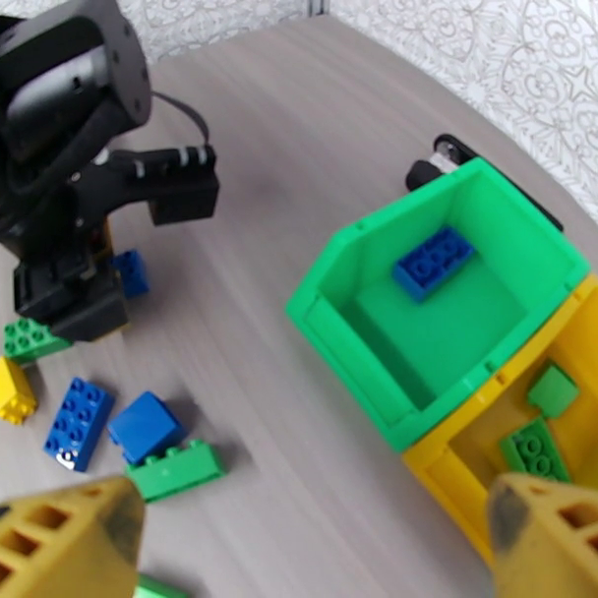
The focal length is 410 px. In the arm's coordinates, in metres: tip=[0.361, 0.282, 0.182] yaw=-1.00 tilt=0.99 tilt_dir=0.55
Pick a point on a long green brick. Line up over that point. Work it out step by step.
Long green brick: pixel (29, 341)
Going straight down, the gripper lands at: (315, 510)
Error right in the image: about -0.229 m
Error up in the image: about 0.103 m
Image right, in the arm's axes = (cos(yaw), sin(yaw)) = (cos(-1.00), sin(-1.00)) = (0.540, -0.841)
Image up, in the arm's axes = (-sin(yaw), cos(yaw)) = (0.841, 0.540)
Move = error right * image right + error up * image up = -0.229 * (0.540, -0.841) + 0.103 * (0.841, 0.540) = (-0.037, 0.248) m
New position = tip + move = (0.361, 0.282) + (-0.037, 0.248) = (0.324, 0.530) m
Length of the move = sqrt((-0.037)^2 + 0.248^2) = 0.251 m
Lined up to begin with (within 0.02 m)? 0.251 >= 0.02, so no
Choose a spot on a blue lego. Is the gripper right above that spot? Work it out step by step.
Blue lego: pixel (82, 418)
Going straight down, the gripper lands at: (315, 510)
Error right in the image: about -0.161 m
Error up in the image: about 0.047 m
Image right, in the arm's axes = (cos(yaw), sin(yaw)) = (cos(-1.00), sin(-1.00)) = (0.540, -0.841)
Image up, in the arm's axes = (-sin(yaw), cos(yaw)) = (0.841, 0.540)
Move = error right * image right + error up * image up = -0.161 * (0.540, -0.841) + 0.047 * (0.841, 0.540) = (-0.047, 0.161) m
New position = tip + move = (0.361, 0.282) + (-0.047, 0.161) = (0.314, 0.443) m
Length of the move = sqrt((-0.047)^2 + 0.161^2) = 0.168 m
Lined up (within 0.02 m)? 0.168 >= 0.02, so no
